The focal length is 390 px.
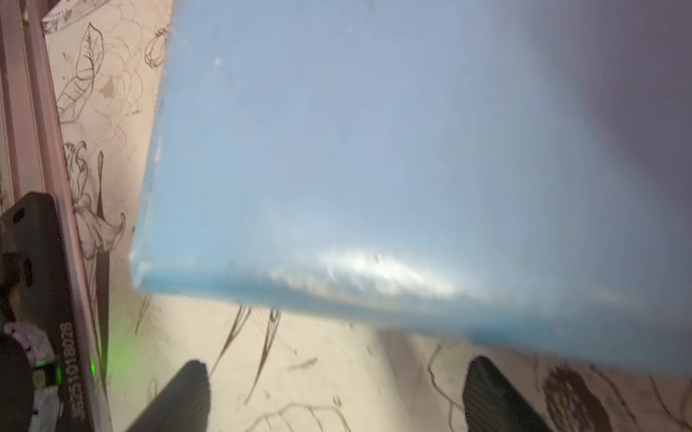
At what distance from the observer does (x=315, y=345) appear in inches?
6.33

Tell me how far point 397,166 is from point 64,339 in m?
0.214

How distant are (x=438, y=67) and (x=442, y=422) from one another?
112 millimetres

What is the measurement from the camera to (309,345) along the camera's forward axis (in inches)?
6.36

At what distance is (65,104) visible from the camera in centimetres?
24.3

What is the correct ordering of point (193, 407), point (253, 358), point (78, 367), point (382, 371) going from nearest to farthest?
point (193, 407) → point (382, 371) → point (253, 358) → point (78, 367)

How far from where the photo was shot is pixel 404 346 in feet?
0.483

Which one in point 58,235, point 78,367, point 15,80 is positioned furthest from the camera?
point 15,80

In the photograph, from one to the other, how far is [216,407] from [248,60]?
0.467 ft

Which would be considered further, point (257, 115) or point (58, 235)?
point (58, 235)

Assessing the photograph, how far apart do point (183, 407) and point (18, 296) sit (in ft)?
0.631

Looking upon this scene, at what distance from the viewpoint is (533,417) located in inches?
3.19

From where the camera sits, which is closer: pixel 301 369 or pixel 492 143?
pixel 492 143

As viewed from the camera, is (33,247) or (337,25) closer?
(337,25)

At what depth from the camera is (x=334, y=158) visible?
0.080 m

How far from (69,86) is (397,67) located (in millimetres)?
259

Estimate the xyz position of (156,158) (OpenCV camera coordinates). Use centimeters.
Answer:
(-4.8, -1.4, 9.6)

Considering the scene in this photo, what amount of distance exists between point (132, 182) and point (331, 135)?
0.174 meters

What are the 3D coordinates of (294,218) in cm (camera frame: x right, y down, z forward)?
(-1.1, 0.0, 8.1)

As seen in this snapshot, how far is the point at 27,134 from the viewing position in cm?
25.2

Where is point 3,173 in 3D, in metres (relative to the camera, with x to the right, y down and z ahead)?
(-0.230, -0.028, 0.254)

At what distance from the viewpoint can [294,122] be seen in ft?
0.276

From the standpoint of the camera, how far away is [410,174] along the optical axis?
7.4 centimetres
